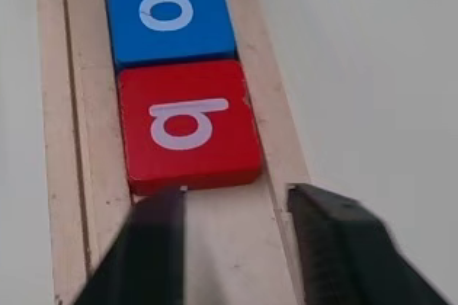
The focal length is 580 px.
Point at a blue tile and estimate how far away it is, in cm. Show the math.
Pixel: (169, 16)
Edges: (109, 21), (228, 8)
Apparent span = √((228 - 109)² + (21 - 8)²) = 120 px
Physical span ≈ 3.2 cm
Distance from the camera = focal length · physical span / apparent span = 580 · 3.2 / 120 = 15.5 cm
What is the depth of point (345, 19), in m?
0.167
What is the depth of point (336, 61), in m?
0.161
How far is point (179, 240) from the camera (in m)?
0.083
